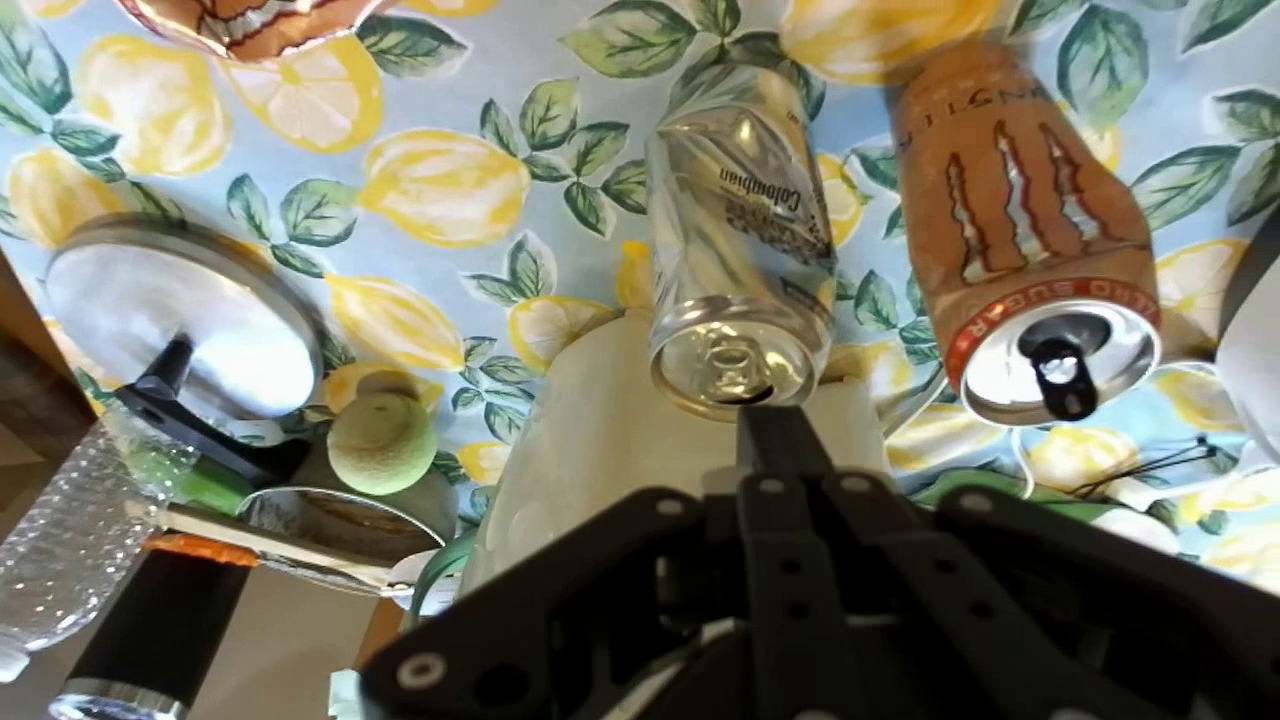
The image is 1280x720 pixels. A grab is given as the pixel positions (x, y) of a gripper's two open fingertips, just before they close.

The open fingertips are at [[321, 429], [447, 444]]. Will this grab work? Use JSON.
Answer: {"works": true}

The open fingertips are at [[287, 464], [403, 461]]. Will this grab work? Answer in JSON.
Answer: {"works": false, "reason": "finger_hits_object"}

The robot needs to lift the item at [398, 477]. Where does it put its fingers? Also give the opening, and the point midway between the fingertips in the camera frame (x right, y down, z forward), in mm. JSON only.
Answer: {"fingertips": [[320, 409], [445, 465]], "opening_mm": 88, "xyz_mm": [-172, 48, 484]}

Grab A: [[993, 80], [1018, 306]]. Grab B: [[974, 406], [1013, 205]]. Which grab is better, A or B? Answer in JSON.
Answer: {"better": "B", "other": "finger_hits_object"}

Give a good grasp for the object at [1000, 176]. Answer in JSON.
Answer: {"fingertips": [[905, 355], [1202, 262]]}

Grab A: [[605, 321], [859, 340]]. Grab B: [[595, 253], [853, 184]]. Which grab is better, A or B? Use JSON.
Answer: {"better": "A", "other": "slips"}

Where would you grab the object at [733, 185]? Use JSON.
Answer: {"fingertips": [[626, 319], [855, 264]]}

